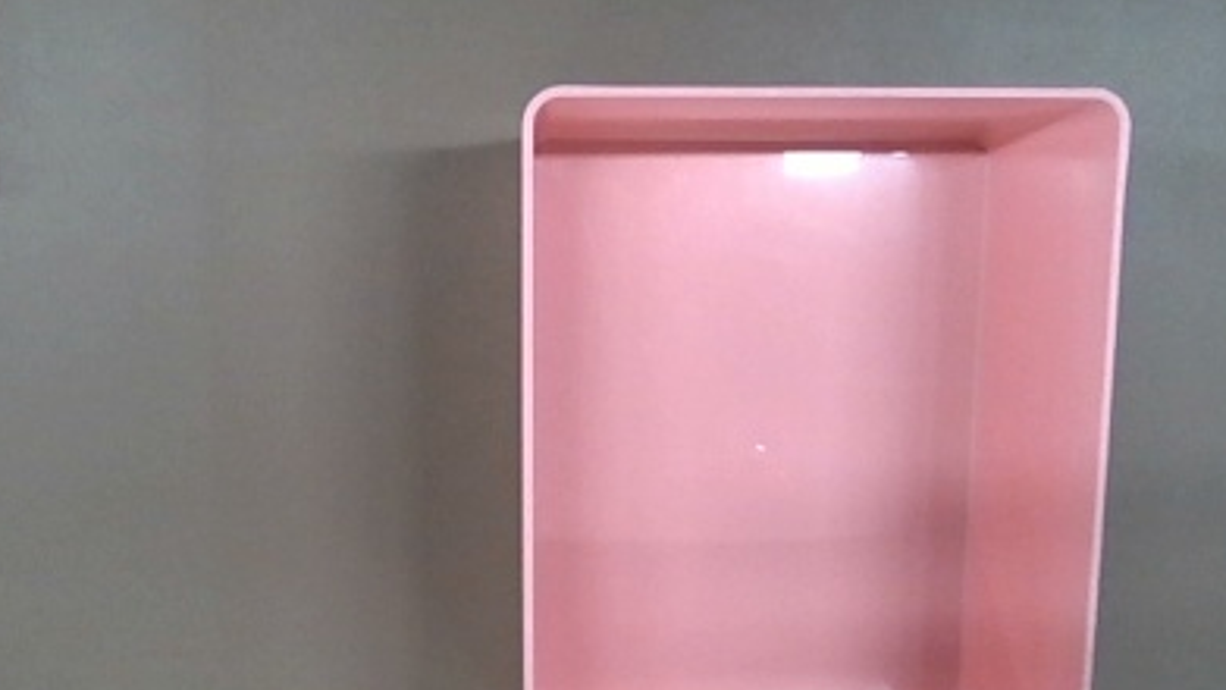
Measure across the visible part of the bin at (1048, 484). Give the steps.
Actual span ≈ 25.3 cm
Edge pixels: (525, 479), (1105, 479)
Span in the image = 1105 − 525 = 580 px
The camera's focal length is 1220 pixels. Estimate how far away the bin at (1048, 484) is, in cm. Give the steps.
Distance from the camera = focal length × actual span ÷ span in the image = 1220 × 25.3 ÷ 580 = 53.2 cm
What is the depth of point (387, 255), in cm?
56.6
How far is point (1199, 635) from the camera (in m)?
0.615
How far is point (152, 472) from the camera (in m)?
0.574
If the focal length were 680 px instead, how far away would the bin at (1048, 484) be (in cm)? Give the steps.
Distance from the camera = focal length × actual span ÷ span in the image = 680 × 25.3 ÷ 580 = 29.7 cm
